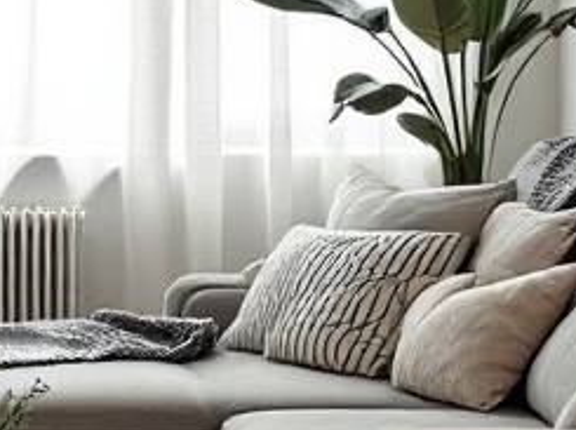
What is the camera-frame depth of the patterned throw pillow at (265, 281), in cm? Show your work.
Edges: (303, 225), (238, 351)
Real span across the line of sight ≈ 32.2 cm
Apparent span = √((303 − 238)² + (351 − 225)²) = 142 px
Focal length ≈ 2230 px
Depth = focal length × real span / apparent span = 2230 × 32.2 / 142 = 505.7 cm
